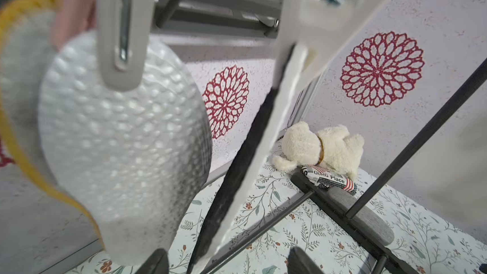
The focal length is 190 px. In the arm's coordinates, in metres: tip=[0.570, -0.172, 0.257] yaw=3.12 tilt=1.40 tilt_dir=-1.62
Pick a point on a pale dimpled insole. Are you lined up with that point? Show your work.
Pale dimpled insole: pixel (121, 146)
Spot straight below the gripper: below the image
Gap right in the image: about -0.056 m
Gap up in the image: about 0.021 m
Image right, in the arm's axes = (cos(yaw), sin(yaw)) = (cos(3.12), sin(3.12)) = (-1.000, 0.022)
Image up, in the arm's axes = (-sin(yaw), cos(yaw)) = (-0.022, -1.000)
Move = gap right * image right + gap up * image up = -0.056 * (-1.000, 0.022) + 0.021 * (-0.022, -1.000) = (0.056, -0.022) m
Target = tip + move = (0.570, -0.172) + (0.056, -0.022) = (0.626, -0.194) m
Length of the move = sqrt(0.056^2 + (-0.022)^2) = 0.060 m
Lined up (within 0.02 m)? 0.060 >= 0.02, so no
